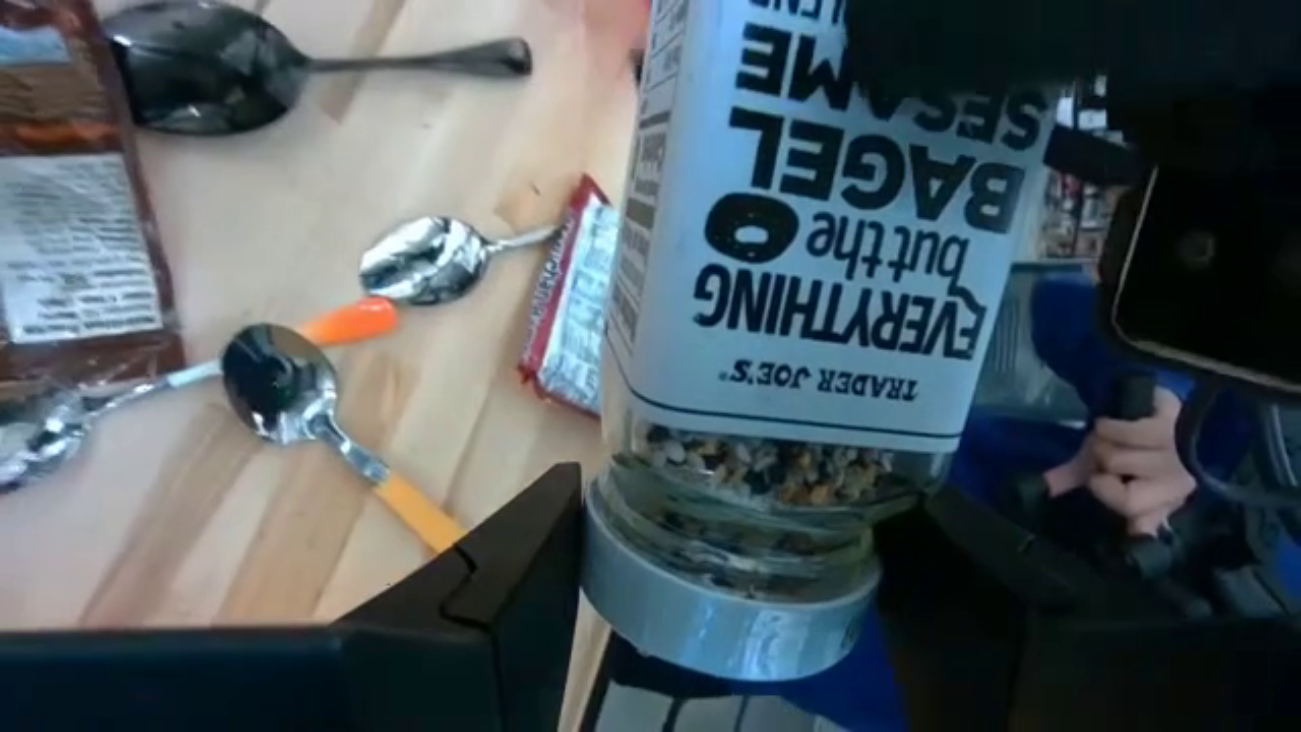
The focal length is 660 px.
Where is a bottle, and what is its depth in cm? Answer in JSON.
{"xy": [828, 204], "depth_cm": 6.6}
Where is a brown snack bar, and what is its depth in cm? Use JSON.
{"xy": [88, 328], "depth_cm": 22.1}
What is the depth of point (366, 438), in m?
0.312
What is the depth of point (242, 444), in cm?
26.8
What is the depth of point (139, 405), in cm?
23.8
